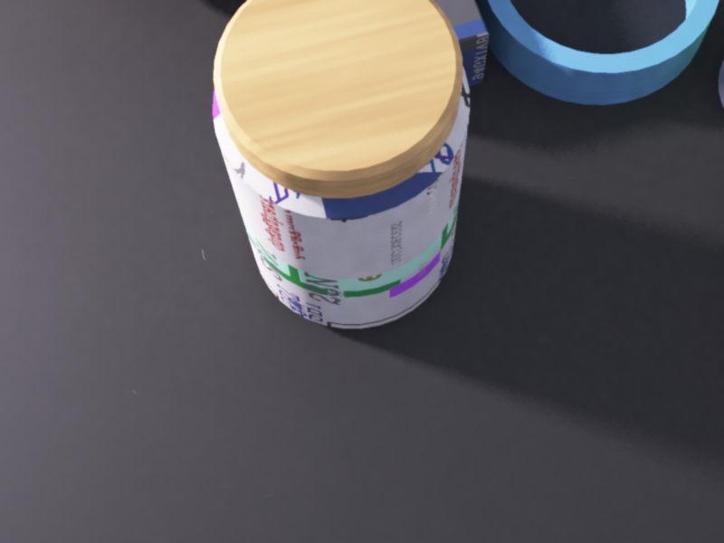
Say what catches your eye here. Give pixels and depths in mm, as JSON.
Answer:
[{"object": "jar", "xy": [345, 149], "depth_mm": 301}]

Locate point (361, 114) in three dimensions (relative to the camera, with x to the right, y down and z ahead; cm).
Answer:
(0.0, -4.2, 30.4)

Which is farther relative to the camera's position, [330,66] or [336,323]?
[336,323]

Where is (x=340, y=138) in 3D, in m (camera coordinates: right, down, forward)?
(-0.006, -0.035, 0.302)

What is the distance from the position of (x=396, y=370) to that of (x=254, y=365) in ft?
0.167

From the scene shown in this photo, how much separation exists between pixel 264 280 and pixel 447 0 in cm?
12.3

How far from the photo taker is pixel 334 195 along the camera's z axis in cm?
30.9

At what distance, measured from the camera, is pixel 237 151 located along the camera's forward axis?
12.61 inches

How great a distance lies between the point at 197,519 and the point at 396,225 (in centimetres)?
13.4

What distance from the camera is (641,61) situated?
42.2 centimetres

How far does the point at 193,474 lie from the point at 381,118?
15.8cm

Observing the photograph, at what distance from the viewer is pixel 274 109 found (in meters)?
0.306

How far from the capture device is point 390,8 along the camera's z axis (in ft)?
1.036

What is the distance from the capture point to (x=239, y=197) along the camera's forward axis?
1.139ft

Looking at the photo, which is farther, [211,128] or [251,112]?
[211,128]

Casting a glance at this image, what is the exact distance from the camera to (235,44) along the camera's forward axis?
313mm

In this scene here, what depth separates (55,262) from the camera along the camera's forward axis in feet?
1.398
